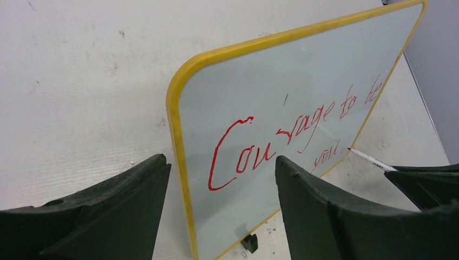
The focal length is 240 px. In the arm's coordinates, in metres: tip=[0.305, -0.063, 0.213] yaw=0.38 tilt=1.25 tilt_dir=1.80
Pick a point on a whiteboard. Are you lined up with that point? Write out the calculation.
Whiteboard: pixel (273, 96)
Where the gripper would land if lowered vertically: (204, 167)
Gap right in the picture ≈ 0.042 m
Gap up in the picture ≈ 0.054 m
Picture right, in the arm's axes = (cos(yaw), sin(yaw)) = (cos(0.38), sin(0.38)) = (0.929, 0.371)
Picture up, in the arm's axes = (-sin(yaw), cos(yaw)) = (-0.371, 0.929)
Move = gap right × picture right + gap up × picture up = 0.042 × (0.929, 0.371) + 0.054 × (-0.371, 0.929) = (0.019, 0.066) m
Target = tip + move = (0.305, -0.063) + (0.019, 0.066) = (0.324, 0.003) m
Length of the move = √(0.019² + 0.066²) = 0.069 m
Lined up (within 0.02 m)? 0.069 ≥ 0.02, so no
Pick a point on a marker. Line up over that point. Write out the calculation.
Marker: pixel (387, 168)
Where the gripper would land if lowered vertically: (204, 167)
Gap right in the picture ≈ 0.321 m
Gap up in the picture ≈ 0.036 m
Picture right, in the arm's axes = (cos(yaw), sin(yaw)) = (cos(0.38), sin(0.38)) = (0.929, 0.371)
Picture up, in the arm's axes = (-sin(yaw), cos(yaw)) = (-0.371, 0.929)
Move = gap right × picture right + gap up × picture up = 0.321 × (0.929, 0.371) + 0.036 × (-0.371, 0.929) = (0.285, 0.153) m
Target = tip + move = (0.305, -0.063) + (0.285, 0.153) = (0.590, 0.090) m
Length of the move = √(0.285² + 0.153²) = 0.323 m
Lined up already (within 0.02 m)? 0.323 ≥ 0.02, so no
